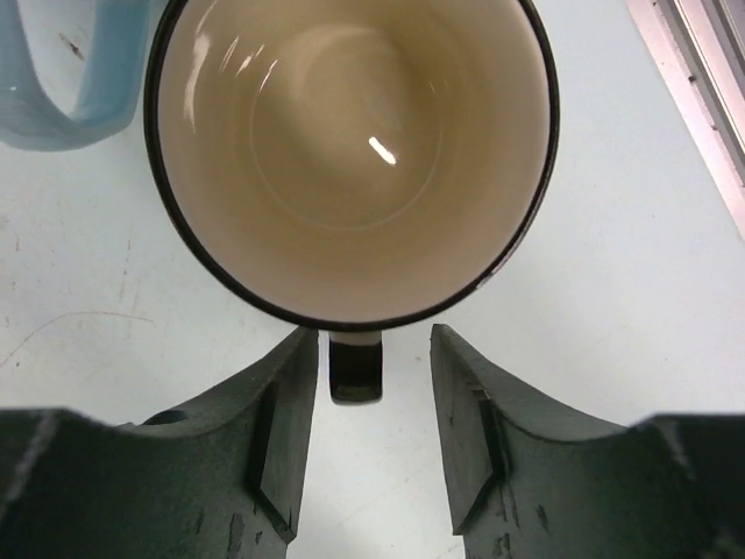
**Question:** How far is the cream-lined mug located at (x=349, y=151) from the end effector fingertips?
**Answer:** 6.9cm

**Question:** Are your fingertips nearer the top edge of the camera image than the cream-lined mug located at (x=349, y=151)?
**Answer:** no

